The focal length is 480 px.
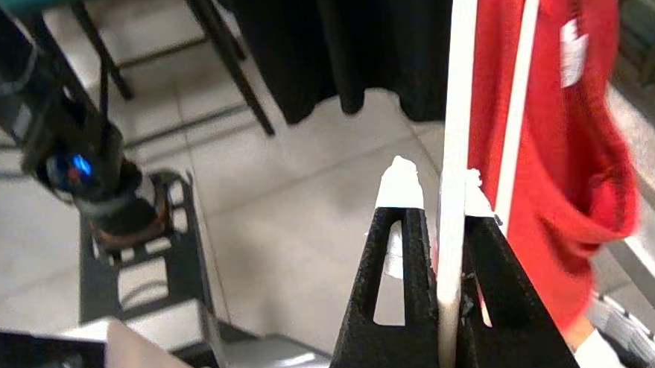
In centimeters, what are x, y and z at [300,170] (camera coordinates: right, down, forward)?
(-7.0, -3.7, 136.1)

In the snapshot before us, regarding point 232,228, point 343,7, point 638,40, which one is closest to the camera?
point 343,7

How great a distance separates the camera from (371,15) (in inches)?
23.40

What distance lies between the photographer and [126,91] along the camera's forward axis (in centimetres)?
170.0

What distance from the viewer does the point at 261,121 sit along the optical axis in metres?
1.415

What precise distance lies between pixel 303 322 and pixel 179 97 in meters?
0.906

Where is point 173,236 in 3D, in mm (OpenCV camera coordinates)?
(-202, 70, 670)

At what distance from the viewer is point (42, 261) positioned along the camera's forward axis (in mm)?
1379

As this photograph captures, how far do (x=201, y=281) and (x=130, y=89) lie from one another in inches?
50.30

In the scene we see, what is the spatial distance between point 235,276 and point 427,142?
0.610 meters

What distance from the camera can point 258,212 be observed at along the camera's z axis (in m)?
1.304

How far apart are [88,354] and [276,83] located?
1.455 ft

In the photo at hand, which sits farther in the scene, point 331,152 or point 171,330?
point 331,152

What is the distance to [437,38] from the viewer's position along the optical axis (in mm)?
557

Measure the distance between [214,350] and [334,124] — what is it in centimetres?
94.4

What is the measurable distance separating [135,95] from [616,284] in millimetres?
1535

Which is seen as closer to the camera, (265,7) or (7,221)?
(265,7)

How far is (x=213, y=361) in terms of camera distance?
57.3 cm

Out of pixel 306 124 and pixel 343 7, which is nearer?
pixel 343 7

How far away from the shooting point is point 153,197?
2.156 ft

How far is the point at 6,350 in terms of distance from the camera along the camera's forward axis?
0.997 feet

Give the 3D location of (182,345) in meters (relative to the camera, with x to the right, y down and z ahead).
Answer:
(-0.167, 0.188, 0.579)

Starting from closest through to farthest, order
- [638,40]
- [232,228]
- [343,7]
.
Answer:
[343,7] < [638,40] < [232,228]
